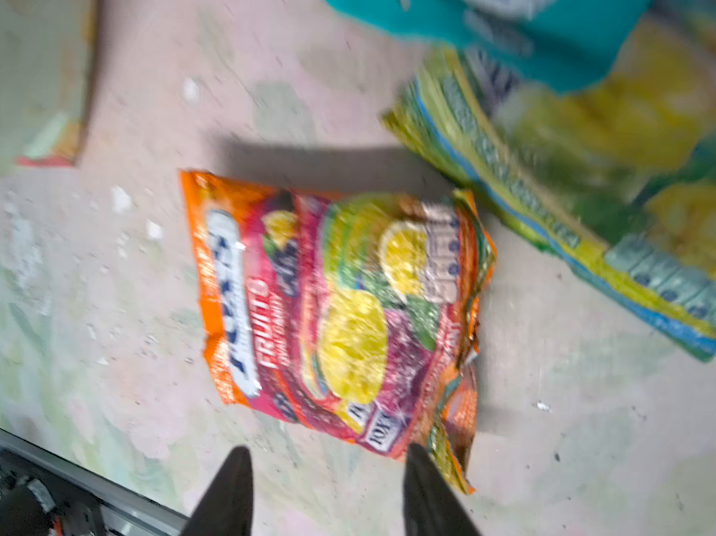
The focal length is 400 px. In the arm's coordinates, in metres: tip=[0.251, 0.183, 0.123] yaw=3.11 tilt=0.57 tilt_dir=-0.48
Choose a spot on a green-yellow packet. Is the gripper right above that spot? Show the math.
Green-yellow packet: at (607, 182)
Going straight down, the gripper lands at: (414, 330)
Error right in the image ≈ 0.054 m
Error up in the image ≈ 0.058 m
Image right, in the arm's axes = (cos(yaw), sin(yaw)) = (cos(3.11), sin(3.11)) = (-1.000, 0.032)
Image up, in the arm's axes = (-sin(yaw), cos(yaw)) = (-0.032, -1.000)
Move = error right · image right + error up · image up = 0.054 · (-1.000, 0.032) + 0.058 · (-0.032, -1.000) = (-0.056, -0.056) m
New position = tip + move = (0.251, 0.183) + (-0.056, -0.056) = (0.195, 0.127) m
Length of the move = √((-0.056)² + (-0.056)²) = 0.079 m
Lined up (within 0.02 m)? 0.079 ≥ 0.02, so no
